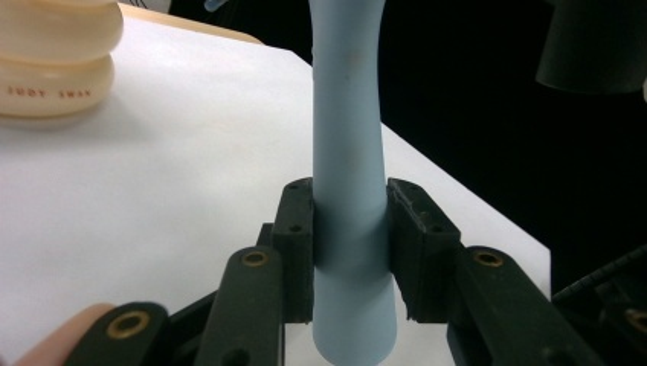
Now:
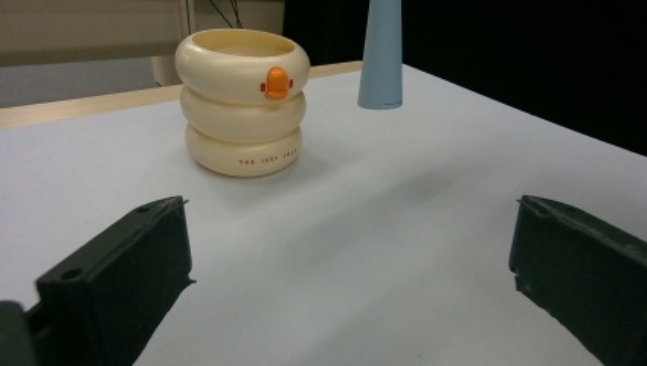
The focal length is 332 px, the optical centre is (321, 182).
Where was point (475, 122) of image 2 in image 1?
hidden
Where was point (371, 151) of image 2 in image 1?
[216, 127]
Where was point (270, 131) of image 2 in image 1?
[29, 45]
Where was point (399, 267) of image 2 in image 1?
[192, 284]
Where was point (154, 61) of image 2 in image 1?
out of view
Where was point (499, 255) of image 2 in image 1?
hidden
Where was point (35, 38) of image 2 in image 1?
out of view
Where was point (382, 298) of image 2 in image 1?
hidden
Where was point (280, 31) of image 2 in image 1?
out of view
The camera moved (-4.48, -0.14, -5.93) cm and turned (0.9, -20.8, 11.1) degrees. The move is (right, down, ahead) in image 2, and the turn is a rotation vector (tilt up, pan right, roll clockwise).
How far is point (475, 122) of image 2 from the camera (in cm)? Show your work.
Same point in image 1: hidden, so can't triangulate
Depth ≈ 46.5 cm
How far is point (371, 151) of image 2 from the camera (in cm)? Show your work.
Same point in image 1: (216, 127)
Lens distortion: small
With the camera's turn undone = (216, 127) rotated by (-0.9, 20.8, -11.1) degrees = (332, 144)
Parallax in x = 332 − 371 = -39 px
Pixels from centre = 332 − 321 = 11 px
Depth = (focal length × move right − pixels from centre × move ahead) / parallax = (332 × (-4.48) − 11 × (-5.93)) / (-39) = (-1487.36 − (-65.23)) / (-39) = -1422.13 / (-39) = 36.5 cm
